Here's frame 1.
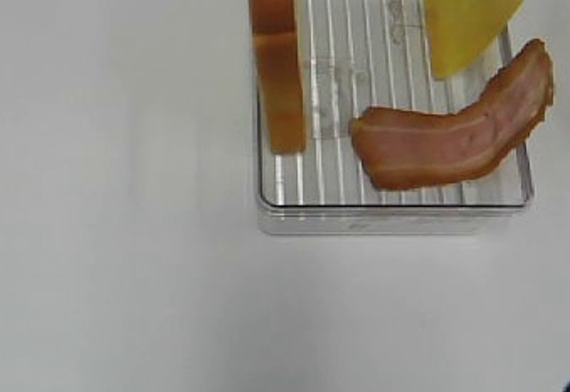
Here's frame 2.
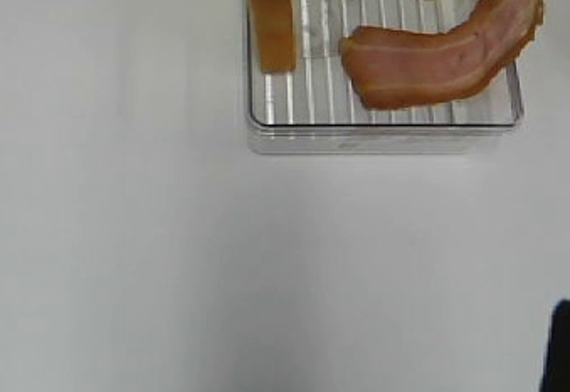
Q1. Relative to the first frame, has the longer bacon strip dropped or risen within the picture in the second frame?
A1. risen

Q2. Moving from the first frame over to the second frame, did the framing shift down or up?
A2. down

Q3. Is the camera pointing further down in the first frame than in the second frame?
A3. no

